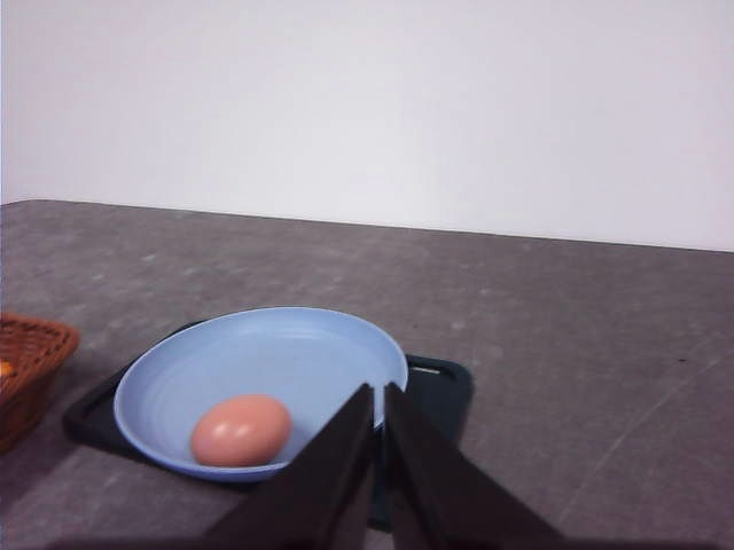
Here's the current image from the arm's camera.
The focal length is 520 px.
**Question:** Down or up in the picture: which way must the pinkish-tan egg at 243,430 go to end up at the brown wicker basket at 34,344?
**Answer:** up

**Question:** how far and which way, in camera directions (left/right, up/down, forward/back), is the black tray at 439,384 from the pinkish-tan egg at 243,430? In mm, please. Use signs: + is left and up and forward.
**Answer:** -124, 4, 102

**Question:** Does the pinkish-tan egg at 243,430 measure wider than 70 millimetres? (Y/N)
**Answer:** N

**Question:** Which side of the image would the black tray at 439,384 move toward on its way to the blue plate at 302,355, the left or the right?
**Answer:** left

